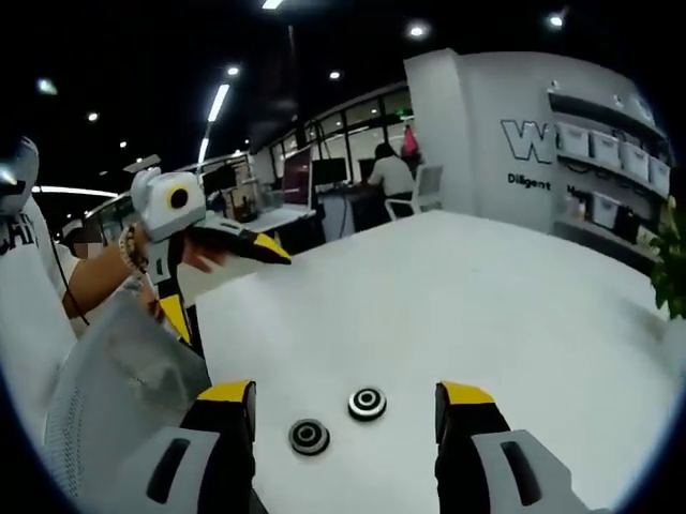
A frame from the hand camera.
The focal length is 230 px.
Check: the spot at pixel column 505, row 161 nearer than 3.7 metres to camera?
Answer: Yes.
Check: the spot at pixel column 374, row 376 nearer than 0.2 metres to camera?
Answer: No.
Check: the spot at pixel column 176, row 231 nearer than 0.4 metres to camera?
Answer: Yes.
